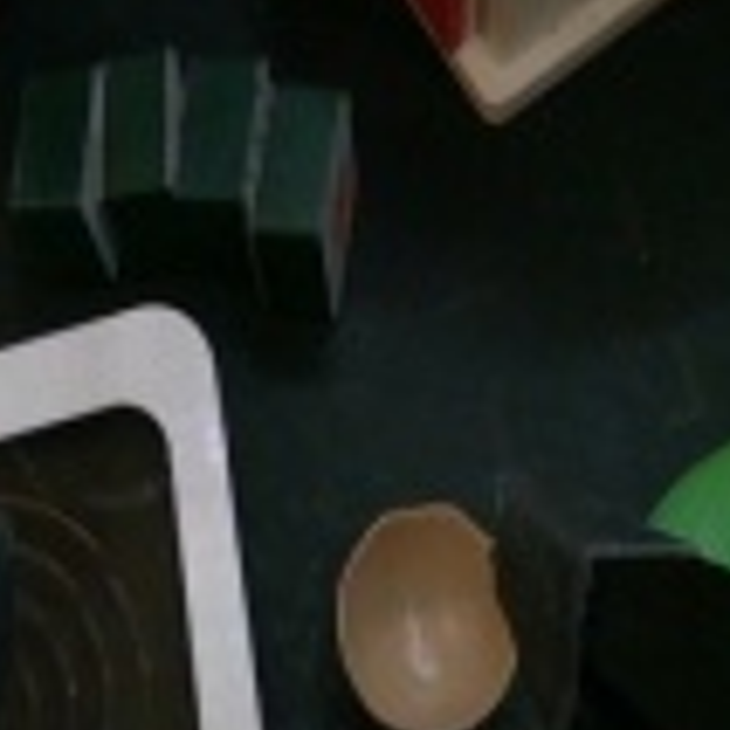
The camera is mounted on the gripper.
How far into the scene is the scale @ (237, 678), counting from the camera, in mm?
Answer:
253 millimeters.
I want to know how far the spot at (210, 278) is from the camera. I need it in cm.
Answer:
32.9 centimeters.
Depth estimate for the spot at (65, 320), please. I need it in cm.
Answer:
32.9 centimeters.
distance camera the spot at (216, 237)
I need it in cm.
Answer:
31.2 centimeters.
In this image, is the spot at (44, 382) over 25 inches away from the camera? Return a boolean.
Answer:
False
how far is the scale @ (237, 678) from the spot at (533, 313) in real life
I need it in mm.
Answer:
122 millimeters.
